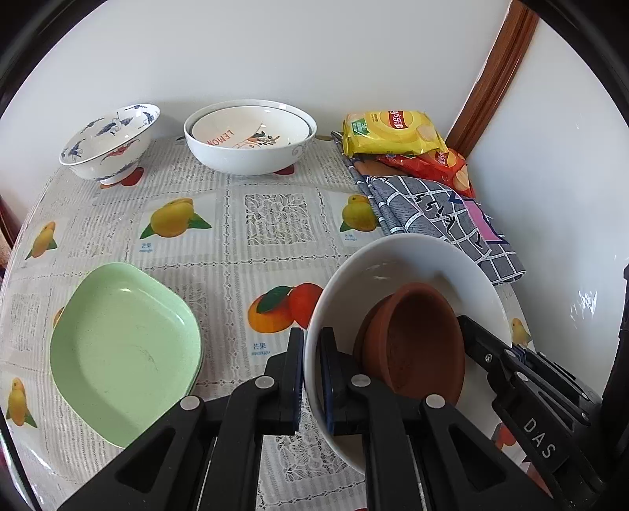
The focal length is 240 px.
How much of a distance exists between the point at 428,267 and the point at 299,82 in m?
0.422

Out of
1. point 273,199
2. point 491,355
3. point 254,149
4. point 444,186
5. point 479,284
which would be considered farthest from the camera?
point 444,186

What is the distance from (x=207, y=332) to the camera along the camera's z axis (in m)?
0.204

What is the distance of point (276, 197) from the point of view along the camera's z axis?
0.299m

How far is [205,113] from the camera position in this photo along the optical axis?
30.3 cm

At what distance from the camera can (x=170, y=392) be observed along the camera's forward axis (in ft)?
0.520

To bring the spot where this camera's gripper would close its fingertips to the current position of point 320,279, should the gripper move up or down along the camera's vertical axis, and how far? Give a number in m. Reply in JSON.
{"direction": "up", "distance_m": 0.028}

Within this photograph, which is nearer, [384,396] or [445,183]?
[384,396]

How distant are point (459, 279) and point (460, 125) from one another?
1.951 feet

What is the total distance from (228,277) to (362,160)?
310mm

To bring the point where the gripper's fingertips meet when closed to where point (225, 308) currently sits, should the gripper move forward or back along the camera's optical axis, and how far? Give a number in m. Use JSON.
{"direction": "forward", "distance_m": 0.089}

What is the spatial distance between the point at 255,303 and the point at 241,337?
0.037 metres

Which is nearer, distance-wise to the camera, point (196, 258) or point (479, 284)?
point (479, 284)

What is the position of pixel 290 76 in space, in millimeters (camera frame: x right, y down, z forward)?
(-37, -359, 332)

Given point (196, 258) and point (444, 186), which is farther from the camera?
point (444, 186)

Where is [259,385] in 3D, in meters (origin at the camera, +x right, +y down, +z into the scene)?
(-0.018, 0.038, 0.076)

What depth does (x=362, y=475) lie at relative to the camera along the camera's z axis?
161mm

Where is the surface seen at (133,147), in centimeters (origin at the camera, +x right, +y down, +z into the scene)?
(-23.9, -17.1, 22.7)

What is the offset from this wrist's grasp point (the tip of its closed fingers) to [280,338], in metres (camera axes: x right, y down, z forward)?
(-0.027, 0.025, 0.087)

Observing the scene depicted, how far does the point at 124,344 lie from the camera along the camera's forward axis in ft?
0.533

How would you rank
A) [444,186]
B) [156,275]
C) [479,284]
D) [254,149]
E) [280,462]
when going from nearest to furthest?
[479,284], [280,462], [156,275], [254,149], [444,186]

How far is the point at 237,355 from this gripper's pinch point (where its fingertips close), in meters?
0.103

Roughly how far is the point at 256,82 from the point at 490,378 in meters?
0.500

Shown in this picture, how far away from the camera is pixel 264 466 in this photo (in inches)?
6.05

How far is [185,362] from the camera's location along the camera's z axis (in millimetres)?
172

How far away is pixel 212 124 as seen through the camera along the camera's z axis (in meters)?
0.317

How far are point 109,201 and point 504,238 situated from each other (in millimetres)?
654
